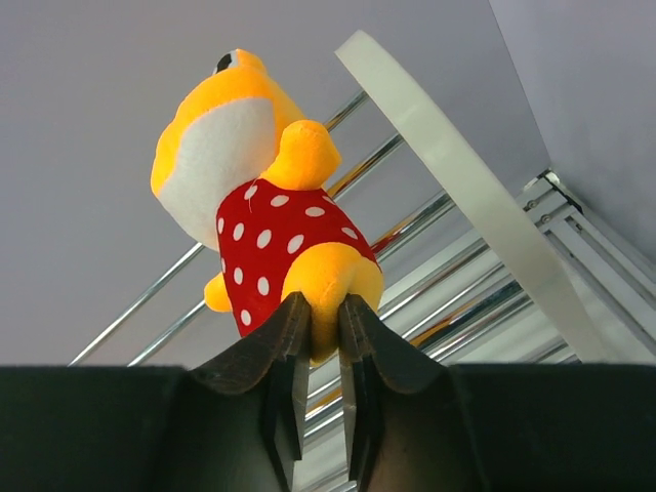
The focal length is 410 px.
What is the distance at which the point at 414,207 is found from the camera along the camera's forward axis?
510 millimetres

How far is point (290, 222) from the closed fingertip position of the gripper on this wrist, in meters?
0.032

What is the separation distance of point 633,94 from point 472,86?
165 millimetres

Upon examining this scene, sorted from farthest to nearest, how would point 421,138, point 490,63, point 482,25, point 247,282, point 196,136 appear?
point 490,63 > point 482,25 > point 196,136 > point 247,282 > point 421,138

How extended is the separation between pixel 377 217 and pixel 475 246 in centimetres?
15.5

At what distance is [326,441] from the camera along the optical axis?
57.8cm

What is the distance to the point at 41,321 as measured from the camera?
45.9 centimetres

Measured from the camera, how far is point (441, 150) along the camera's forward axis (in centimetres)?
14.2

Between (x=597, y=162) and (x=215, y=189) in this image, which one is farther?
(x=597, y=162)

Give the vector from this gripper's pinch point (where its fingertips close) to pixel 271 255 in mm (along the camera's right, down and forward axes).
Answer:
(-19, -14, 10)

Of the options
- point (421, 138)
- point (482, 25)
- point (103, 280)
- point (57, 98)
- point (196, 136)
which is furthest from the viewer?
point (103, 280)

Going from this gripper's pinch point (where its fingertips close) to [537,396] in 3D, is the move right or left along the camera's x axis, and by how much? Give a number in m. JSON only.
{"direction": "right", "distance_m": 0.019}

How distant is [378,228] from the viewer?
0.522 m

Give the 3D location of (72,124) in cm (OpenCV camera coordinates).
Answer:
(-20.3, -9.6, 31.9)

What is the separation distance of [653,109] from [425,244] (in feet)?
1.057

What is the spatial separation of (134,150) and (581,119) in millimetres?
403

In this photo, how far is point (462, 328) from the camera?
0.171 meters

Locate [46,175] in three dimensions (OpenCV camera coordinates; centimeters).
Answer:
(-23.9, -5.9, 34.1)

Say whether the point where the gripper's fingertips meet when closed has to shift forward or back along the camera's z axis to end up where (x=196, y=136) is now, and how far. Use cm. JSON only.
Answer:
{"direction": "forward", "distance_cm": 4.8}

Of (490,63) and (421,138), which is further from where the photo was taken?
(490,63)

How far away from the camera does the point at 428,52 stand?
1.227 ft

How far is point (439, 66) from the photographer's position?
38.8 cm

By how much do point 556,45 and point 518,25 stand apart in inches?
1.78

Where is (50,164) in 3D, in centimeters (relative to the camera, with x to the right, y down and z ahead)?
(-23.1, -6.7, 33.5)

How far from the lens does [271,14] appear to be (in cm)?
30.8

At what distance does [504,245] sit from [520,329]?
39.0cm

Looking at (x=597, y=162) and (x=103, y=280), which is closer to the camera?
(x=597, y=162)
